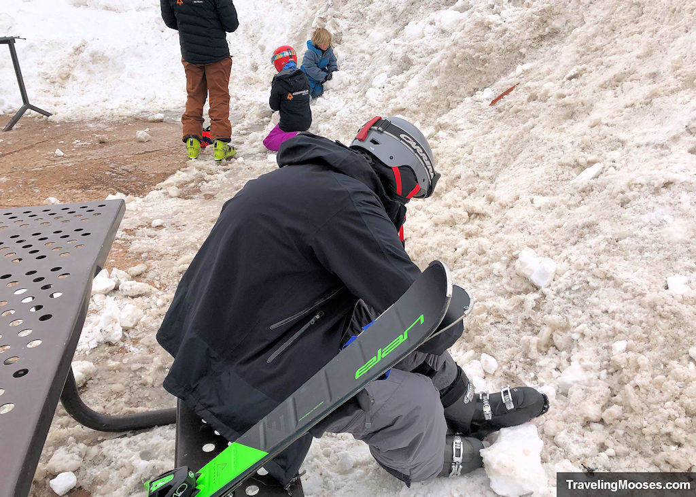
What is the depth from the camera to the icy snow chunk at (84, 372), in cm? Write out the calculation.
Edges: (80, 360), (80, 387)
True span parallel to the image plane ≈ 14.6 cm
Span in pixels = 387 − 360 = 27 px
Focal length ≈ 470 px
Depth = focal length × true span ÷ span in pixels = 470 × 14.6 ÷ 27 = 254.1 cm
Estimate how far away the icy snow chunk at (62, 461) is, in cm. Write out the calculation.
Edges: (46, 463), (81, 463)
True span parallel to the image plane ≈ 15.2 cm
Span in pixels = 81 − 46 = 35 px
Depth = focal length × true span ÷ span in pixels = 470 × 15.2 ÷ 35 = 204.1 cm
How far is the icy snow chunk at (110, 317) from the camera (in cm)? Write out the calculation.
Edges: (113, 297), (105, 342)
True span parallel to the image plane ≈ 28.5 cm
Span in pixels = √((113 − 105)² + (342 − 297)²) = 46 px
Depth = focal length × true span ÷ span in pixels = 470 × 28.5 ÷ 46 = 291.2 cm
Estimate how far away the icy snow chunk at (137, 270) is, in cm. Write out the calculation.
Edges: (128, 274), (147, 266)
True span parallel to the image plane ≈ 15.7 cm
Span in pixels = √((147 − 128)² + (274 − 266)²) = 21 px
Depth = focal length × true span ÷ span in pixels = 470 × 15.7 ÷ 21 = 351.4 cm
